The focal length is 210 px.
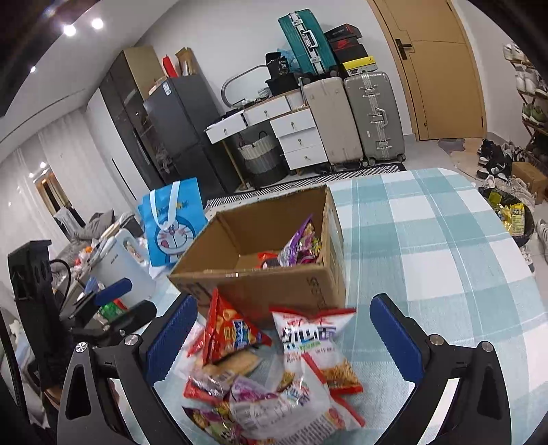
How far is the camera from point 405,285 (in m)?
0.240

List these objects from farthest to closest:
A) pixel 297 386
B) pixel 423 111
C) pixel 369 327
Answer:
1. pixel 423 111
2. pixel 369 327
3. pixel 297 386

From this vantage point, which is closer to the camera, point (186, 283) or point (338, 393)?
point (338, 393)

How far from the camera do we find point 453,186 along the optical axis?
1.127 ft

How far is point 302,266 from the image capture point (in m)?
0.175

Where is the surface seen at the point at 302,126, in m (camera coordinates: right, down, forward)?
(0.170, -1.000, 1.728)

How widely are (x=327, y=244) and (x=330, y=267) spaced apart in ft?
0.081

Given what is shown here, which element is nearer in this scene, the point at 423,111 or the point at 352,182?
the point at 352,182

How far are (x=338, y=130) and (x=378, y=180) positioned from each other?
1.399 meters

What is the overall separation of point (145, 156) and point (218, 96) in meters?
1.402

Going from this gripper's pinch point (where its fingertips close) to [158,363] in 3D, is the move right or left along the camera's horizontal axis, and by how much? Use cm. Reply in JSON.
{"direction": "left", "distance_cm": 4.9}

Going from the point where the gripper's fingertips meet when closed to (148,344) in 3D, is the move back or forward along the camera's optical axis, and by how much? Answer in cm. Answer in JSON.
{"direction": "back", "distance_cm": 7.0}

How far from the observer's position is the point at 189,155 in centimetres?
234.1

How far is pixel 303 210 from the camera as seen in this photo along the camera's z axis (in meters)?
0.317

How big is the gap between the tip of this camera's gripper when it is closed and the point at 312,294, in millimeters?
63

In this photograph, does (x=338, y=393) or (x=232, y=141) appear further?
(x=232, y=141)

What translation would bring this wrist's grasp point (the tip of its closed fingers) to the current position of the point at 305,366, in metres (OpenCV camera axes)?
(0.017, 0.072, 0.022)

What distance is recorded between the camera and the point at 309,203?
0.308 m

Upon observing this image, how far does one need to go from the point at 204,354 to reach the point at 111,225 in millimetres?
1926

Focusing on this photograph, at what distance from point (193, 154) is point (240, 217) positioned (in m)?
2.432

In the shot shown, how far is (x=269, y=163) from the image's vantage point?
7.063 ft

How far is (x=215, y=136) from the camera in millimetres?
2131

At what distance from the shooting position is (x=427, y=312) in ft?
0.647

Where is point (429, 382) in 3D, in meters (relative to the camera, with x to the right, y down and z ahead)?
(0.045, 0.045, 0.041)

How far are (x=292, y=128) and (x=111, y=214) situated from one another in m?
1.907

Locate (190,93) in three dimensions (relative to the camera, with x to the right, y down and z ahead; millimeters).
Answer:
(-1175, -1793, 1993)

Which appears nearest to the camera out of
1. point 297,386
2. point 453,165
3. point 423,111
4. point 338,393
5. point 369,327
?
point 297,386
